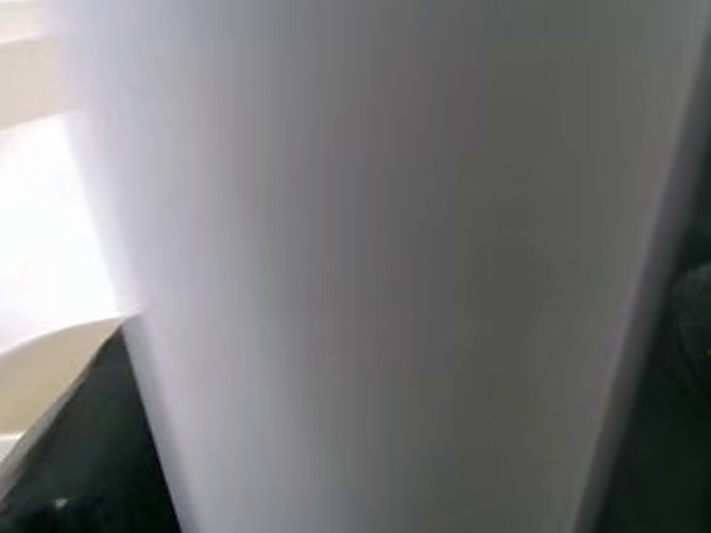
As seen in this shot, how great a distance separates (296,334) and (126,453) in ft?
0.068

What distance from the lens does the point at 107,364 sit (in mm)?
73

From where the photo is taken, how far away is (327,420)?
6.0 cm

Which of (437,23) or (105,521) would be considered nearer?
(437,23)

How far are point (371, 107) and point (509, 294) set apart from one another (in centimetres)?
1.7

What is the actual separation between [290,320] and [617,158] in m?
0.027

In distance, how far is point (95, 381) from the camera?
7.2 centimetres

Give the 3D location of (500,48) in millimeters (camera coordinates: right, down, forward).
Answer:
(9, -14, 43)

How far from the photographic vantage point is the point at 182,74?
4.9 cm

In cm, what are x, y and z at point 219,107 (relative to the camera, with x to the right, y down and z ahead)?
(-0.9, -1.1, 4.9)

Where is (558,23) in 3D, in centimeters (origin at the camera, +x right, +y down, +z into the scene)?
(1.2, -1.5, 4.2)

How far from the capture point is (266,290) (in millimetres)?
56

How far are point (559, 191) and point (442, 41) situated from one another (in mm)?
13

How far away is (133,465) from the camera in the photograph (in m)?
0.065

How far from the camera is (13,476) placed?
0.065 meters

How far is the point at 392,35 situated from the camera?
0.044 m

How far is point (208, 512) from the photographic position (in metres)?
0.067
